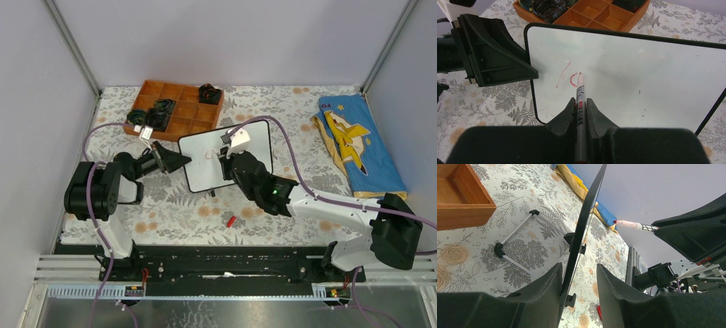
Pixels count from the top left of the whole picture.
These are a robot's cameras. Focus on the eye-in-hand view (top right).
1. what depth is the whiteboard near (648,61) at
19.3 cm.
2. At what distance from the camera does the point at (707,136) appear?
31.2 cm.
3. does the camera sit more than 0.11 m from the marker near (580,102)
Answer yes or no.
Yes.
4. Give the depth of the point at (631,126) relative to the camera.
25.5 cm.
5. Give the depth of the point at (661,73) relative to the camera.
19.5 cm.
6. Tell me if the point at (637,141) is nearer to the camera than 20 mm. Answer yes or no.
No.
